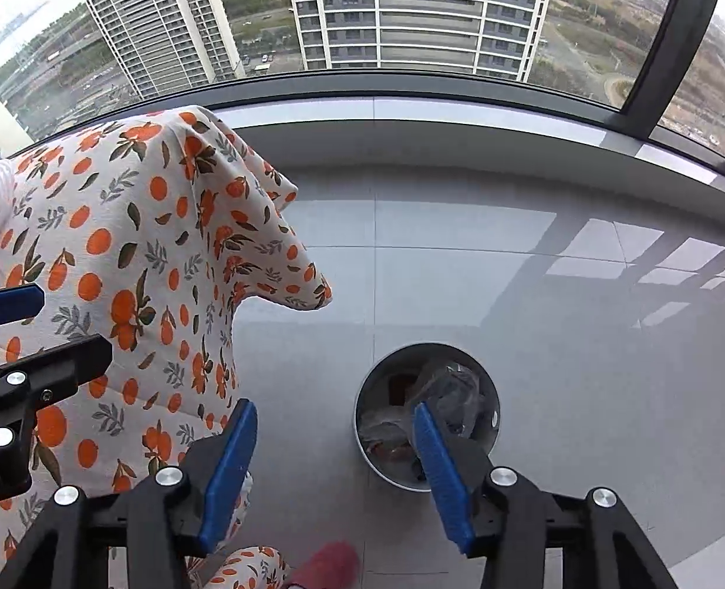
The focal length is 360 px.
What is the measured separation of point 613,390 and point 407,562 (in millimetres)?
648

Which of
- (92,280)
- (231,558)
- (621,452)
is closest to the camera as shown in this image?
(92,280)

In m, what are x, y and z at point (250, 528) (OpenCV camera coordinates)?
(-0.232, 0.499, 0.632)

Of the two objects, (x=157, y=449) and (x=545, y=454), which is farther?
(x=545, y=454)

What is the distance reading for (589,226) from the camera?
945 millimetres

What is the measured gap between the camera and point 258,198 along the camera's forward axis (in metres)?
0.379

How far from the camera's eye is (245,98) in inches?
36.20

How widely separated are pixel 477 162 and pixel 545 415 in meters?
0.717

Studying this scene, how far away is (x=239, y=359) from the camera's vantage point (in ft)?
2.594

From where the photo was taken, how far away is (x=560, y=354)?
0.784 metres

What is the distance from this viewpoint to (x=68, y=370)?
9.3 cm

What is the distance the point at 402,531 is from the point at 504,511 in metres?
0.714

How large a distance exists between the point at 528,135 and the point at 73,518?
109.9 cm

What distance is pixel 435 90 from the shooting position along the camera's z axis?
2.969 feet

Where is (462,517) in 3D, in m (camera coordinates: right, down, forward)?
(0.025, 0.053, 0.073)

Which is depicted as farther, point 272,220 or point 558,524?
point 272,220

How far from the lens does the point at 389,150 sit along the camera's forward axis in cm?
97.0

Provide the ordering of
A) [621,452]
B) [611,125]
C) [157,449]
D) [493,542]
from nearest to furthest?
[493,542]
[157,449]
[621,452]
[611,125]

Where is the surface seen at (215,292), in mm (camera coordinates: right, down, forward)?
(-177, -4, 413)

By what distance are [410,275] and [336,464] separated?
0.469 m

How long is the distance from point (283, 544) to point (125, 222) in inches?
27.78

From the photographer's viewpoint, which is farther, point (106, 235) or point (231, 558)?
point (231, 558)

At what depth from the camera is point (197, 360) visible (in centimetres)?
34.0
